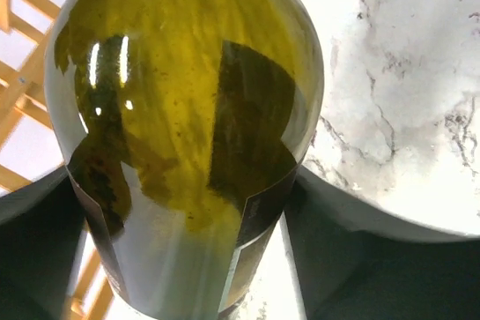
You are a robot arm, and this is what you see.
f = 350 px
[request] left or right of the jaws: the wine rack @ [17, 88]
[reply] From the hand's current position, the wine rack @ [17, 88] is to the left.
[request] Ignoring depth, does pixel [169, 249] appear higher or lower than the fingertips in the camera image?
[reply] Pixel [169, 249] is lower in the camera image.
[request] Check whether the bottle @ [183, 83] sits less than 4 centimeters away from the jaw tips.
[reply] Nope
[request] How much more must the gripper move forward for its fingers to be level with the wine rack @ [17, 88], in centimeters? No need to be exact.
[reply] The fingertips would draw level with the wine rack @ [17, 88] after a forward move of 21 centimeters.
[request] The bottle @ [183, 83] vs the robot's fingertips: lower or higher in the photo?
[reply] In the photo, the bottle @ [183, 83] appears higher than the robot's fingertips.
